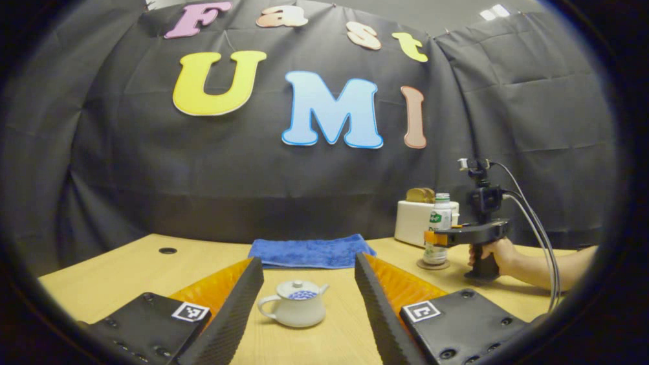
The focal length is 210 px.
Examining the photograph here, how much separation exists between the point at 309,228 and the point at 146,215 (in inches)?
23.20

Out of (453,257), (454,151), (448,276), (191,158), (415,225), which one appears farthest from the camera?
(454,151)

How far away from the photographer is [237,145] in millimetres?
602

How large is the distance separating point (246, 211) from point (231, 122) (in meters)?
0.331

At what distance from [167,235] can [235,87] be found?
654mm

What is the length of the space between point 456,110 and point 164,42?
57.22 inches

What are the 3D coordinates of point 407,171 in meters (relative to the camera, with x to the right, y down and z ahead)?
(0.334, -0.047, 0.776)

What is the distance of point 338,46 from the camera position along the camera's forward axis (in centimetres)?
72.4

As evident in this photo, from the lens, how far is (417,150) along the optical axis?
794 mm

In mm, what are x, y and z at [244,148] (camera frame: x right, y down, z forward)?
(-251, -120, 609)

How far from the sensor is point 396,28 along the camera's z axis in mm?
849

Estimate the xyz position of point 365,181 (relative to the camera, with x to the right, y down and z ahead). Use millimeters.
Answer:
(145, -3, 721)

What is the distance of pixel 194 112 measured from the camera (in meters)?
0.555

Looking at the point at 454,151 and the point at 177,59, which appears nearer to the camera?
the point at 177,59

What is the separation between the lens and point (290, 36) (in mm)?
667

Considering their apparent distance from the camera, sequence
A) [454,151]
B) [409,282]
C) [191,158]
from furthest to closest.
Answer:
[454,151] > [191,158] > [409,282]

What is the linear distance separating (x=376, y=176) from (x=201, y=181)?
1.970ft

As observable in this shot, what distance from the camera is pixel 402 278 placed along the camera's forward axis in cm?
10.7

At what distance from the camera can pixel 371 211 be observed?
732mm

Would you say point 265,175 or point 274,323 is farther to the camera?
point 265,175

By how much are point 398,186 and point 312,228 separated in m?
0.367

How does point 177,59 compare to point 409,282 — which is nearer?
point 409,282

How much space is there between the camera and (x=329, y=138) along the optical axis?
0.684m
